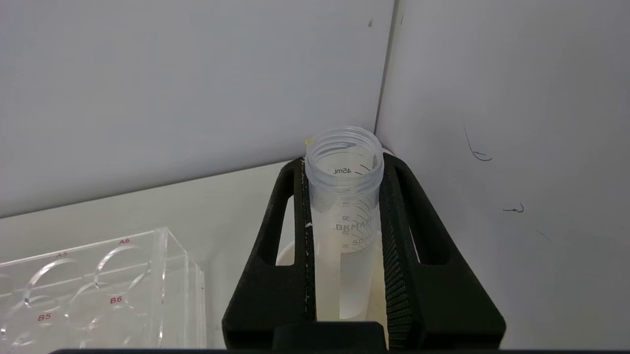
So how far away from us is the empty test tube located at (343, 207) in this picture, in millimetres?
Maybe 147 mm.
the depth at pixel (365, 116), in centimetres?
Somewhere near 32.9 cm.
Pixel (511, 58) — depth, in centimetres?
Maybe 15.4 cm.
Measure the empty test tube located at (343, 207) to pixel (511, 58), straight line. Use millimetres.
Best guess: 109 mm.
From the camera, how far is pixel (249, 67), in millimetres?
It's roughly 254 mm from the lens.
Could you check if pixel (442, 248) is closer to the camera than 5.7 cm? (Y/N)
N
